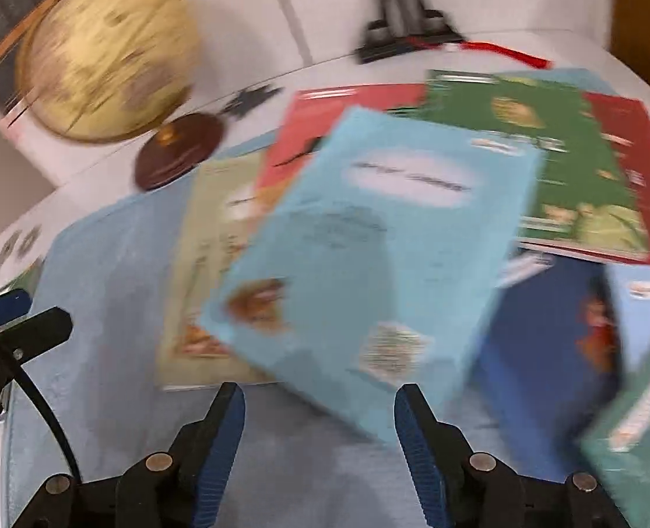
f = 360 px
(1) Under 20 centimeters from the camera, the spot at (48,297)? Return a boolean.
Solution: false
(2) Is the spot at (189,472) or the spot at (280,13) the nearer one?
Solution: spot at (189,472)
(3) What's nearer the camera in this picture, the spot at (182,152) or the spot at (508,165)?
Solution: spot at (508,165)
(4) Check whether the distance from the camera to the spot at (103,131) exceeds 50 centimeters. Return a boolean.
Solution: false
